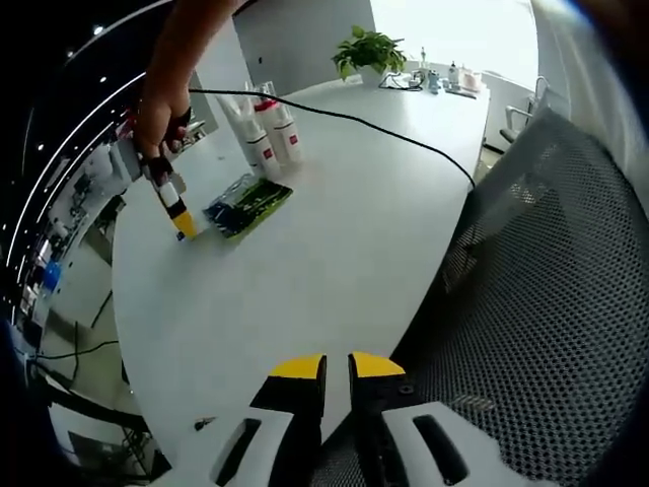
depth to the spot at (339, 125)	18.4 inches
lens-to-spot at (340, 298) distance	7.6 inches
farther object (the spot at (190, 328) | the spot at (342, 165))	the spot at (342, 165)
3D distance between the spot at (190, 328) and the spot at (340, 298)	7.0 inches
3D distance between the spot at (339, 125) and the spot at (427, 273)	17.7 inches
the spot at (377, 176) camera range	11.7 inches
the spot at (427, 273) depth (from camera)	7.5 inches
